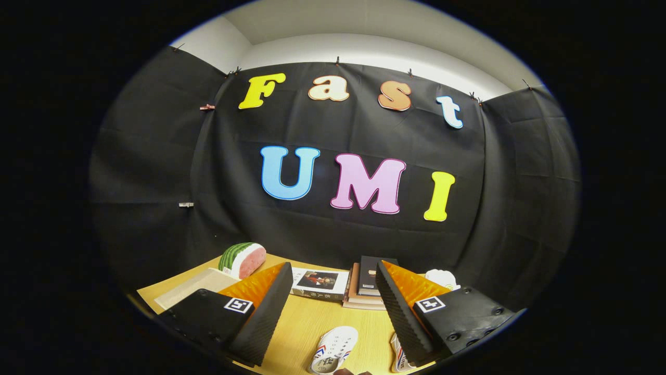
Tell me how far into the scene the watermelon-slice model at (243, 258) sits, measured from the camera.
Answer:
563 millimeters
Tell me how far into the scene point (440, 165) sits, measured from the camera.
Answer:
838 millimeters
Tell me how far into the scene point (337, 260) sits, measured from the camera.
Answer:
915 millimeters
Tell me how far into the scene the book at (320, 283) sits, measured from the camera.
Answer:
557 millimeters
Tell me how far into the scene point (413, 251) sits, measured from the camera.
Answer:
881 millimeters
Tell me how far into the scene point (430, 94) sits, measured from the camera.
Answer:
816 millimeters
